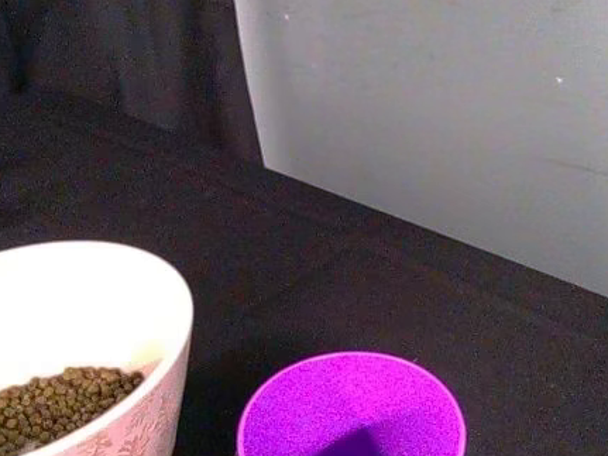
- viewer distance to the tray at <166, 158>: not in the image
- the spot at <494, 326> depth from viewpoint: 12.4 inches
